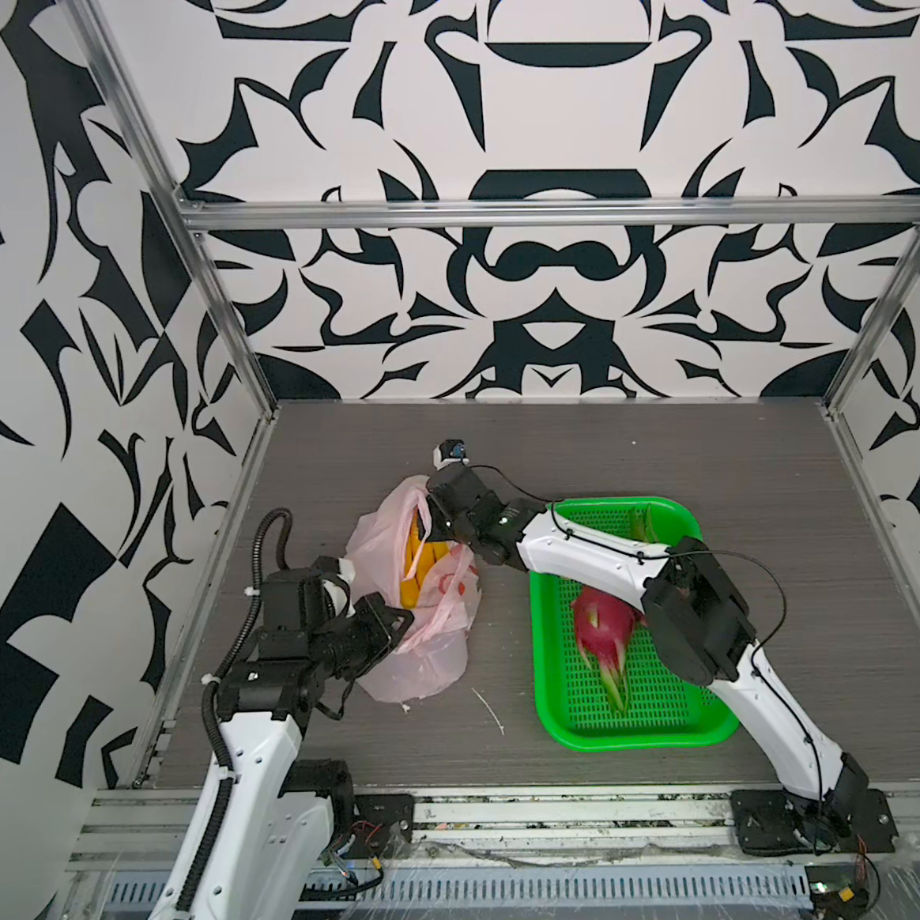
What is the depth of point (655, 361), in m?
1.222
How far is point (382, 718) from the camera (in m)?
0.855
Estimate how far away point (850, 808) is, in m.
0.653
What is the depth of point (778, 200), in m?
0.966
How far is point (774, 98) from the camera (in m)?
0.848
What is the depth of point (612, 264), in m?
1.061
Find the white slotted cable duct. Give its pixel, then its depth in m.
(475, 886), 0.717 m
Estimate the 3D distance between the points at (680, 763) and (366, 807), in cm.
41.5
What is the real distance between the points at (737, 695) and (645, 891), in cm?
30.0
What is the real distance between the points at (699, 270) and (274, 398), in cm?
90.0
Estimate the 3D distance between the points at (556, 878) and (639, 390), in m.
0.886
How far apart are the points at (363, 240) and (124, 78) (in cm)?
36.5
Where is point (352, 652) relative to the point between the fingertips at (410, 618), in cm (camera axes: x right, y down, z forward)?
-4.2, 0.6, -12.5
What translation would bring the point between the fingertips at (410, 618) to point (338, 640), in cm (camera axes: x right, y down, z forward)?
-5.5, -1.0, -13.6
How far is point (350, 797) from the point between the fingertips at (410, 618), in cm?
21.8
